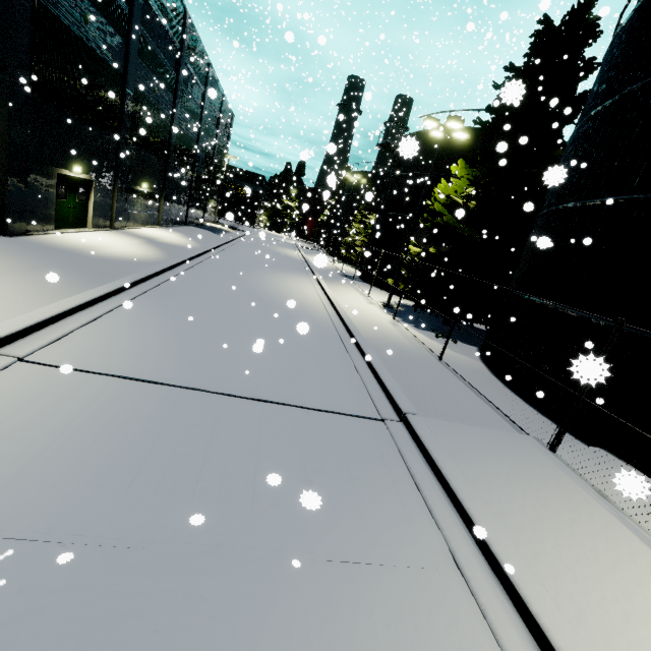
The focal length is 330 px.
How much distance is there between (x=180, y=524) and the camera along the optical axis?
137 inches

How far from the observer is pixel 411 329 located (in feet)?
50.8

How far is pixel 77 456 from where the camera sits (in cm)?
393

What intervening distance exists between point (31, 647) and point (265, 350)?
651 centimetres

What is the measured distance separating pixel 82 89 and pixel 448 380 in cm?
1939

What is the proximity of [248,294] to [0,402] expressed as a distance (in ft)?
32.1

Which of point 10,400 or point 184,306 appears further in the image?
point 184,306

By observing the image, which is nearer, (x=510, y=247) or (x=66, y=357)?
(x=66, y=357)

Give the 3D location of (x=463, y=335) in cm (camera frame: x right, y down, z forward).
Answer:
(744, 52, 1756)

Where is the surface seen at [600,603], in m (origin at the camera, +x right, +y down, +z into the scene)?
(3.06, 3.09, 3.62)

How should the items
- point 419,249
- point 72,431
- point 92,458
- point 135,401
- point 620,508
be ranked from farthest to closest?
point 419,249, point 620,508, point 135,401, point 72,431, point 92,458

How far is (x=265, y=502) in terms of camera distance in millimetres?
4023

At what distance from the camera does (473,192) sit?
17.3 meters

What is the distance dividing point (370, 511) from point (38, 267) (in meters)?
12.3

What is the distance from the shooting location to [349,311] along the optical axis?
16.2 m

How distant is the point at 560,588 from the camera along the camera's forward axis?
12.1ft

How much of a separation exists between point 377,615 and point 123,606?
227cm

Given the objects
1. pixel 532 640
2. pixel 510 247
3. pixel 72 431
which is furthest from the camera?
pixel 510 247

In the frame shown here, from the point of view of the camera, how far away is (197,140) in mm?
32219

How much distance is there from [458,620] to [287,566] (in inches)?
71.3

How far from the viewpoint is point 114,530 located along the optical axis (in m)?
3.23

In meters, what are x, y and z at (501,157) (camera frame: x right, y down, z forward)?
(8.13, -7.75, 14.99)

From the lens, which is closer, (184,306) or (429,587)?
(429,587)
